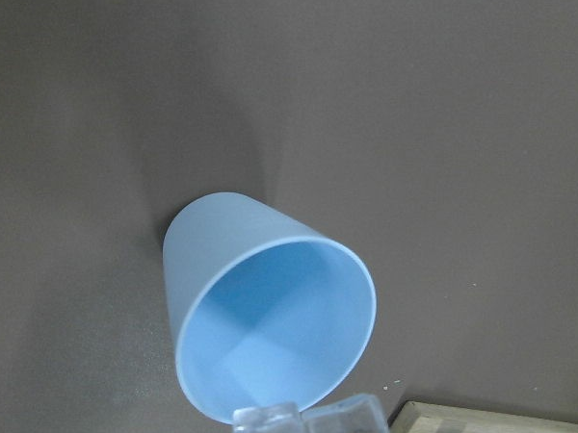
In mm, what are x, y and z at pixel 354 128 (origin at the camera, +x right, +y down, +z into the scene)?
(35, -46, 236)

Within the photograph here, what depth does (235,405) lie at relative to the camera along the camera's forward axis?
171 millimetres

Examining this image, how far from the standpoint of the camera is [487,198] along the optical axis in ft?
0.974

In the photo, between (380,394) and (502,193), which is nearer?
(502,193)

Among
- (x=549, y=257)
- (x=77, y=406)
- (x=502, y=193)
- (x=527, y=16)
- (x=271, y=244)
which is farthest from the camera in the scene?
(x=549, y=257)

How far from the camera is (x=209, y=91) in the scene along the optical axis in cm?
19.8

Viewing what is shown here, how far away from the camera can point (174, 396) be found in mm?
249

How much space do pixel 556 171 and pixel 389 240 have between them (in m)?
0.141

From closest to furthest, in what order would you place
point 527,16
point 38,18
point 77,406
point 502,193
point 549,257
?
point 38,18 → point 77,406 → point 527,16 → point 502,193 → point 549,257

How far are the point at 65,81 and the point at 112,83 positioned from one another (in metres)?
0.017

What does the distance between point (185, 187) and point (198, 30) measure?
2.70 inches

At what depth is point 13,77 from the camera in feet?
0.546

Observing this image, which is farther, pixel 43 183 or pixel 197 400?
pixel 43 183

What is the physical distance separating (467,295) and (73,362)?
0.848 ft

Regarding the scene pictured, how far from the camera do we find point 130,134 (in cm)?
19.1

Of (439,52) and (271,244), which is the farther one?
(439,52)

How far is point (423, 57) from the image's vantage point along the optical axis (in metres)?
0.238

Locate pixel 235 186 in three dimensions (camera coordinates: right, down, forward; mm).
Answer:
(-26, -15, 219)

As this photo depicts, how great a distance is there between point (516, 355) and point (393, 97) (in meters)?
0.269

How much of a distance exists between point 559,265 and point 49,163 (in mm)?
365

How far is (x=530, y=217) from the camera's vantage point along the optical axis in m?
0.323

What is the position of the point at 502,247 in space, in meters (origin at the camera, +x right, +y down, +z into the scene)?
(0.152, 0.022, 0.322)

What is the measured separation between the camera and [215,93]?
0.200 metres
